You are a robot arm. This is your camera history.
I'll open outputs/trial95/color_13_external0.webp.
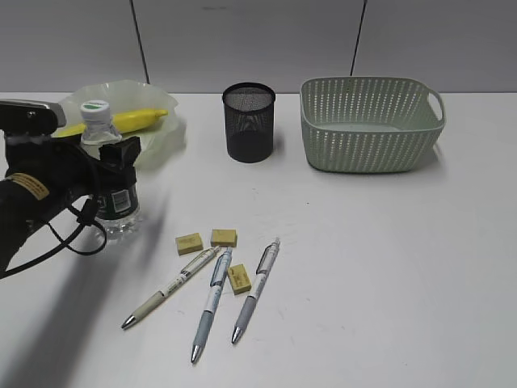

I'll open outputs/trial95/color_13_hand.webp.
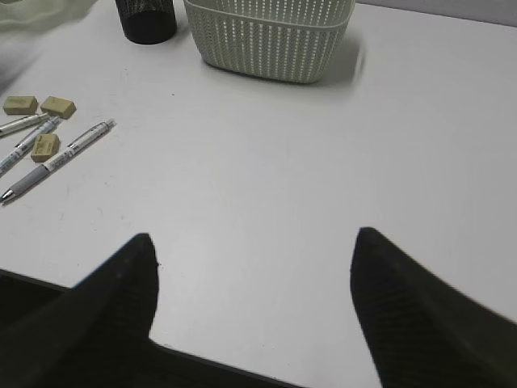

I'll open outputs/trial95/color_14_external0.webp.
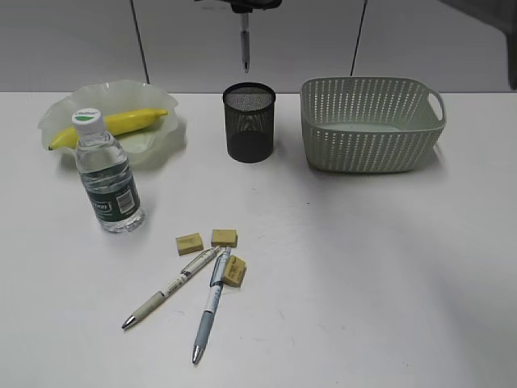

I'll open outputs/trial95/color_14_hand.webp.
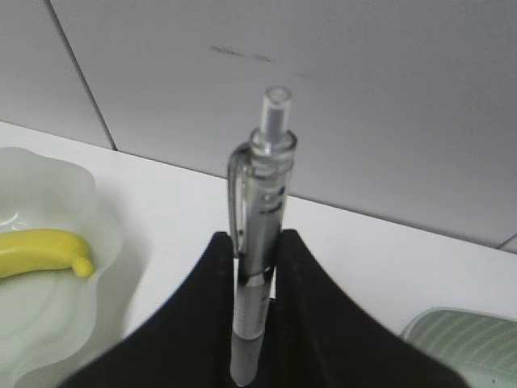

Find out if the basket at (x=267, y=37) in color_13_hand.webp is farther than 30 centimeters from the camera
Yep.
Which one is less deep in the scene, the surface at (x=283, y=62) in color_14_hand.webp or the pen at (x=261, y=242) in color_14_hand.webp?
The pen at (x=261, y=242) in color_14_hand.webp.
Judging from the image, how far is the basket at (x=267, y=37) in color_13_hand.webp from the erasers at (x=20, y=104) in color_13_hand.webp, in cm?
30 centimeters.
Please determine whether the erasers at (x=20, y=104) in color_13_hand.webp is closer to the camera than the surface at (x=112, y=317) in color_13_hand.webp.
Nope.
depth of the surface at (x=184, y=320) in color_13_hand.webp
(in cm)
33 centimeters.
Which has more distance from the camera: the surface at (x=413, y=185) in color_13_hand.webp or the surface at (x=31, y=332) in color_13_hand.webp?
The surface at (x=413, y=185) in color_13_hand.webp.
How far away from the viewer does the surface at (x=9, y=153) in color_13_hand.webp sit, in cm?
43 centimeters.
